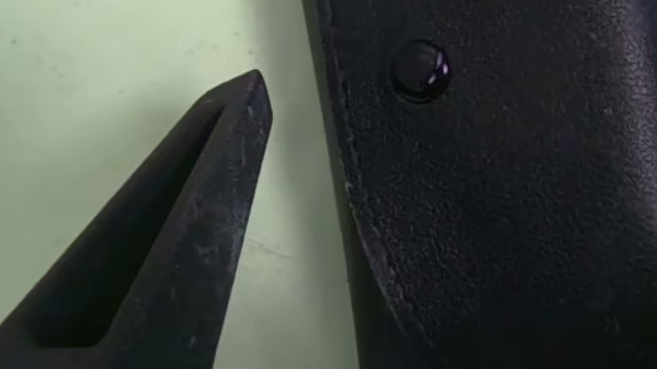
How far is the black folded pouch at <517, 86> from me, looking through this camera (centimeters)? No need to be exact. ~13 centimeters.
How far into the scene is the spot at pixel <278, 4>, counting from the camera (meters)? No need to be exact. ~0.17 meters.
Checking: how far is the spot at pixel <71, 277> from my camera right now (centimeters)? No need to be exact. ~9 centimeters.
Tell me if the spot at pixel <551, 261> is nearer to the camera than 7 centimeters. No.
